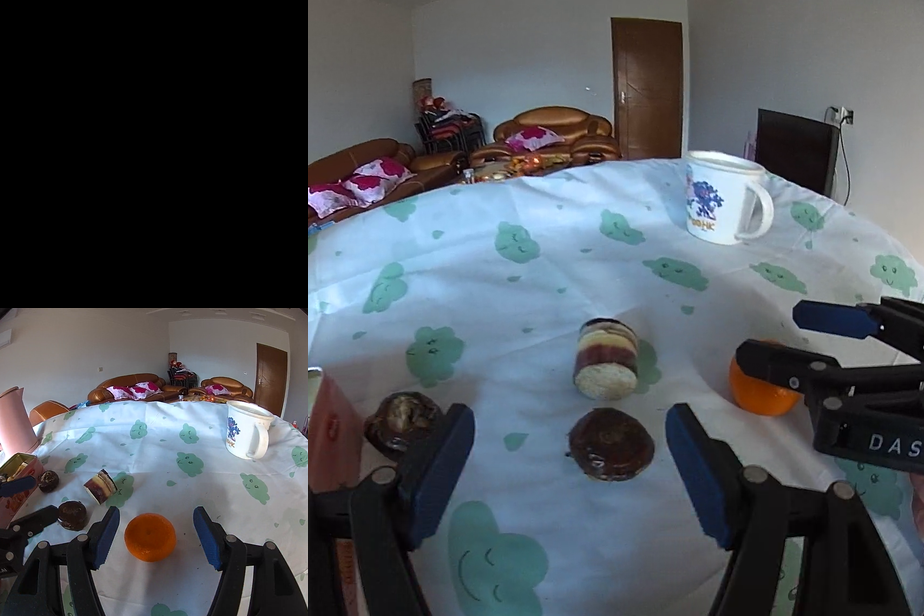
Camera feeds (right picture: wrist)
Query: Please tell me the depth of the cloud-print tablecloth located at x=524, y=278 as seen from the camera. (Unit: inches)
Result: 11.6 inches from the camera.
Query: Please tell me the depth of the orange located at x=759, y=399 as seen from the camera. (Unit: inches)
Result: 6.6 inches from the camera.
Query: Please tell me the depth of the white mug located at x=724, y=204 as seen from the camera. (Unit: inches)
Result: 13.5 inches from the camera.
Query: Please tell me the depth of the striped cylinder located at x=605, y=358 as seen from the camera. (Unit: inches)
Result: 6.7 inches from the camera.
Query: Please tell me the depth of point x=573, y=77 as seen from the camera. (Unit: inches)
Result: 132.4 inches from the camera.
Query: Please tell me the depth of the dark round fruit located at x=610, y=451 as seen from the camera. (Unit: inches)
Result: 5.3 inches from the camera.
